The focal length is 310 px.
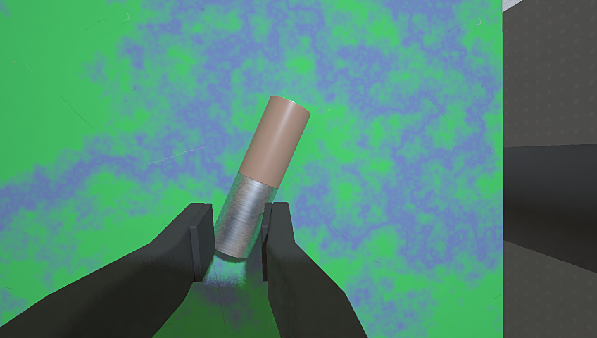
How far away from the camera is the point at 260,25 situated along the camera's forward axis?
0.136 metres

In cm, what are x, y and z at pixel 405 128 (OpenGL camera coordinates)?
(5.0, 1.9, -14.5)

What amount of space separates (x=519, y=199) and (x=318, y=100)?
0.633 ft

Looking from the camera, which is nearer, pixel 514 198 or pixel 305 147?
pixel 305 147

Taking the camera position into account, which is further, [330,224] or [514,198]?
[514,198]

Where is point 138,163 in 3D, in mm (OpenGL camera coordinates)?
(-68, 3, -133)

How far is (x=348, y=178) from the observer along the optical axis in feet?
0.470

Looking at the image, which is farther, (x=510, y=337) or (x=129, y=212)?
(x=510, y=337)

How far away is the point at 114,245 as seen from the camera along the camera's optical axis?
0.133m

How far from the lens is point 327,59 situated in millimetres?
140

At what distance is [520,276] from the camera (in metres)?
0.498

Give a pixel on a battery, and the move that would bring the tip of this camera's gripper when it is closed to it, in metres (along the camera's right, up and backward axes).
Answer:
(259, 176), offset (0.006, 0.018, -0.008)

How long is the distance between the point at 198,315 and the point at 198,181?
6.0cm

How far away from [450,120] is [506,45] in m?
0.484

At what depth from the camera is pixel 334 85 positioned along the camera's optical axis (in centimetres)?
14.1

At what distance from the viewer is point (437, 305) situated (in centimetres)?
15.1

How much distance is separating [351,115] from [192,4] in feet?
0.274

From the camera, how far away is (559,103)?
42.2cm
